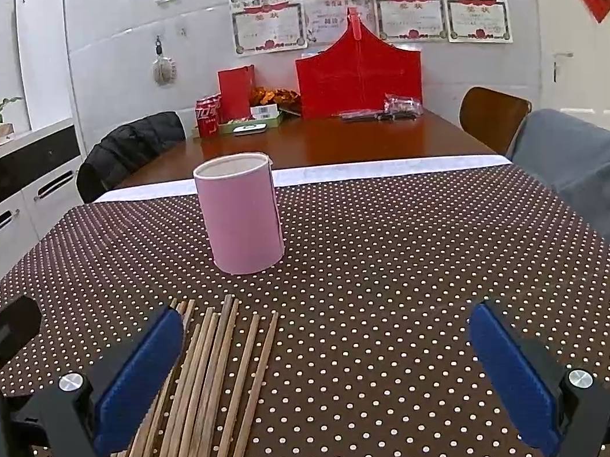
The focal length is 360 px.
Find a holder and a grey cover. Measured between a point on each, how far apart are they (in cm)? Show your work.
Holder: pixel (240, 214), depth: about 34.0 cm
Grey cover: pixel (596, 179), depth: about 44.4 cm
Gap across the image: about 51.1 cm
Depth gap = 44.4 - 34.0 = 10.4 cm
Straight-line distance = sqrt(gap across the image^2 + depth gap^2) = sqrt(51.1^2 + 10.4^2) = 52.1 cm
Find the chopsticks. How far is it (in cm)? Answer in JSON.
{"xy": [203, 404], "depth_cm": 20.8}
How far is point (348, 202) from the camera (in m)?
0.502
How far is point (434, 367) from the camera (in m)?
0.229
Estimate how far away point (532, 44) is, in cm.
121.2
